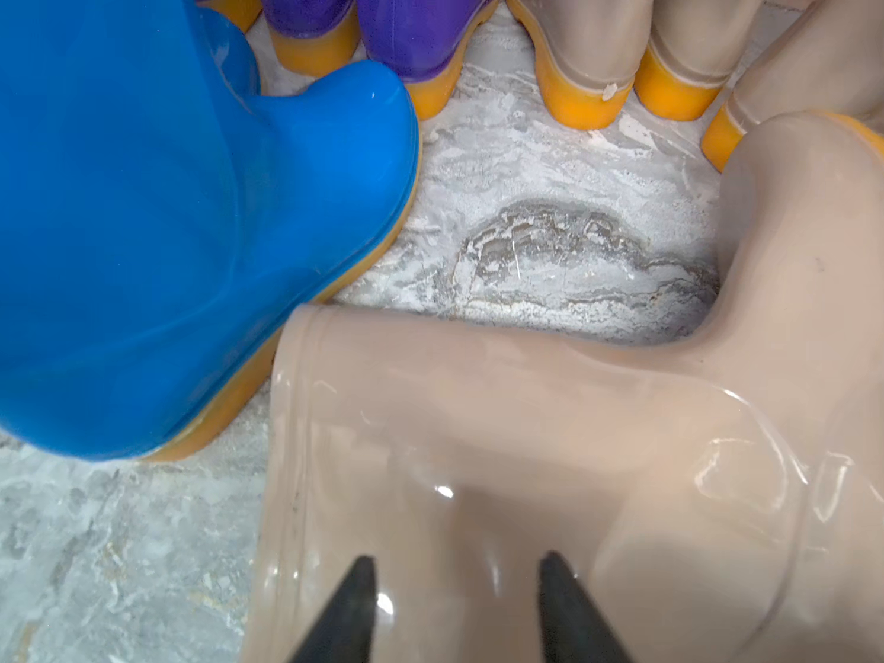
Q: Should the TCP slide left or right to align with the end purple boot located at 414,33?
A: Looks like left.
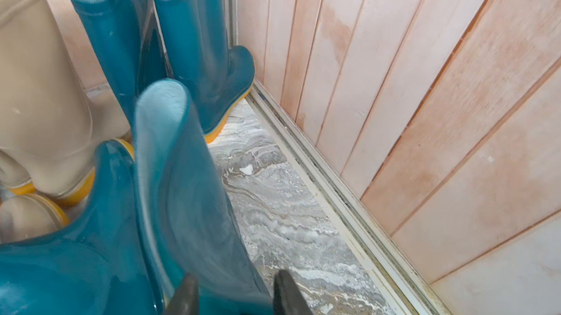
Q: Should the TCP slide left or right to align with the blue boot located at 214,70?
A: Looks like left.
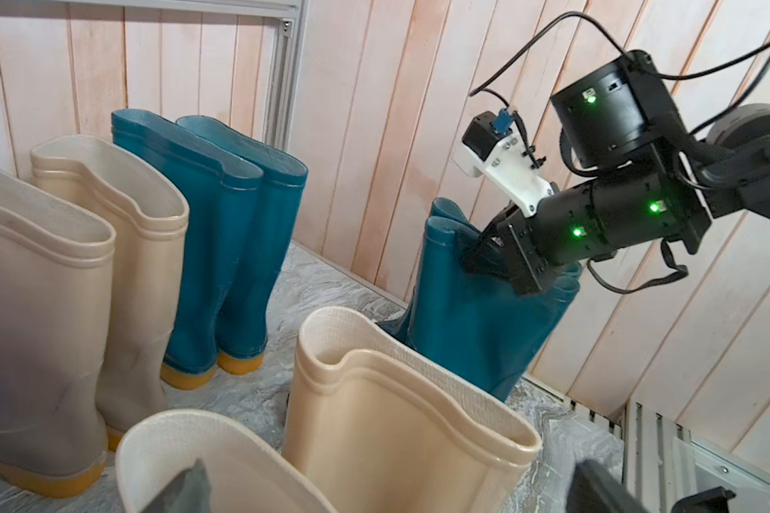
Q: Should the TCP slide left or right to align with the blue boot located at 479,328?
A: Looks like right.
